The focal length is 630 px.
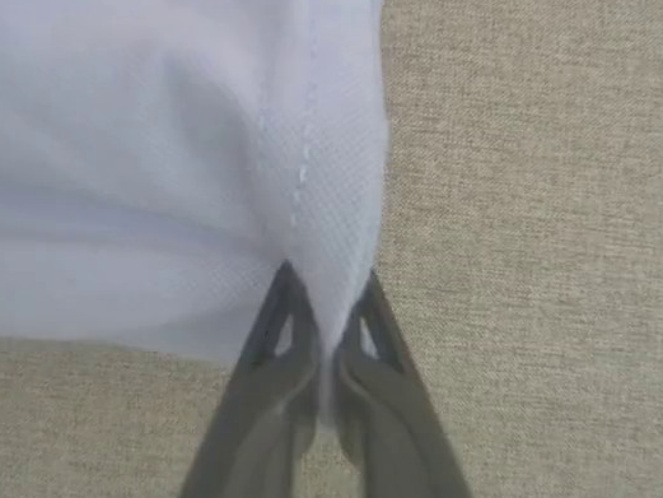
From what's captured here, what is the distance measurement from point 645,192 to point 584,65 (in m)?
0.04

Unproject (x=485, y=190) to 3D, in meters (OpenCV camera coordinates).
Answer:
(0.041, -0.016, 0.170)

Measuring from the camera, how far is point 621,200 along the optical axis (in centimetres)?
17.3

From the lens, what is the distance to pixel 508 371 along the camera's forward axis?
0.17m

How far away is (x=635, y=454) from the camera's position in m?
0.17

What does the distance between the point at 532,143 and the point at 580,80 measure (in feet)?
0.07

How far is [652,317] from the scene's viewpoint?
0.17 meters

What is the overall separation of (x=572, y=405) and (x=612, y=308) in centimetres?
2.8

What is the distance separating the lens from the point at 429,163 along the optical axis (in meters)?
0.17

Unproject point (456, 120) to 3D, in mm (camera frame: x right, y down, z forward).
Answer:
(34, -35, 169)

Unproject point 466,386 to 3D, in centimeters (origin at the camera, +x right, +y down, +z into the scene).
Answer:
(3.6, 3.6, 17.1)

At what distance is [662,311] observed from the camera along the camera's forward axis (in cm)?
17.4

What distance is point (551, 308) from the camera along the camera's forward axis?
0.564 feet

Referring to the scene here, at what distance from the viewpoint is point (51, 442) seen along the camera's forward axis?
0.531 ft

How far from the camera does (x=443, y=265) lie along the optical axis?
0.17 metres
